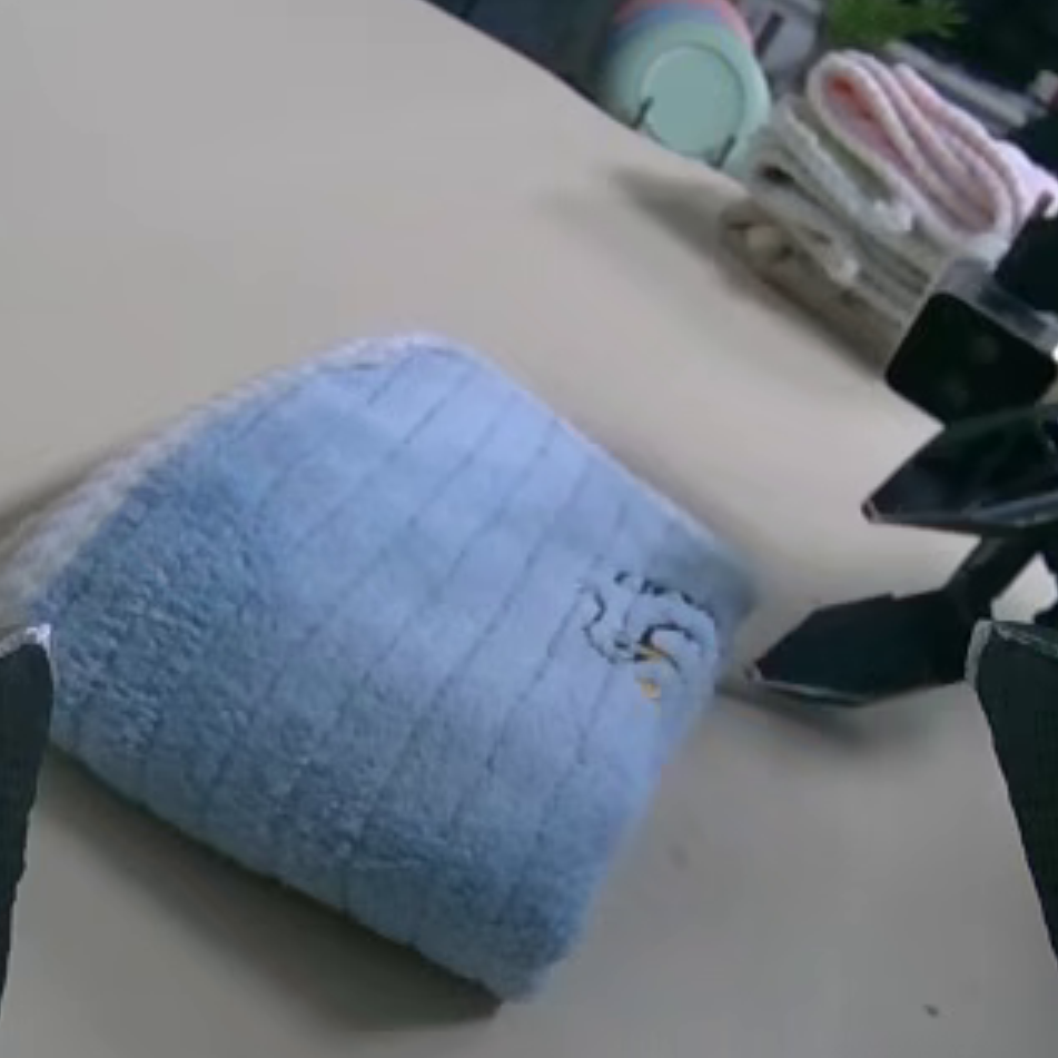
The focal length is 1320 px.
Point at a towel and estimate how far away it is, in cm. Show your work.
Location: (388, 642)
Edge pixels: (105, 468), (656, 775)
Apparent span = sqrt((656 - 105)^2 + (775 - 468)^2) = 631 px
Real span: about 11.4 cm
Distance = focal length * real span / apparent span = 1320 * 11.4 / 631 = 23.8 cm
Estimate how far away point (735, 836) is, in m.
0.291
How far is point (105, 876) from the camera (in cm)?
20.7
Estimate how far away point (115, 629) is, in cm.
22.0
